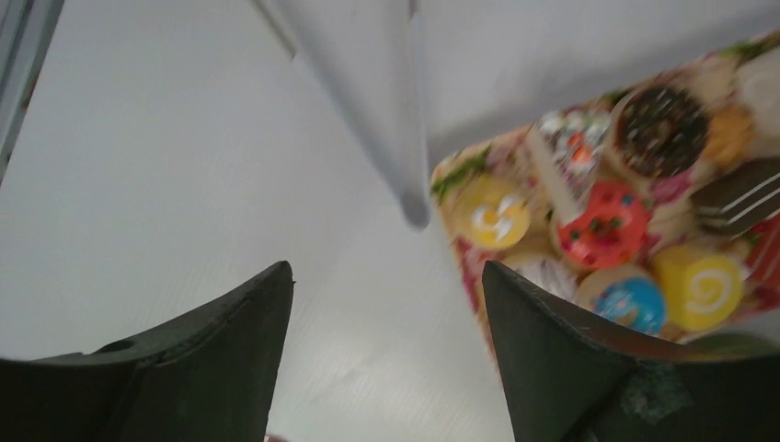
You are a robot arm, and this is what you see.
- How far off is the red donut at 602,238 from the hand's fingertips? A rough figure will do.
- 8 in
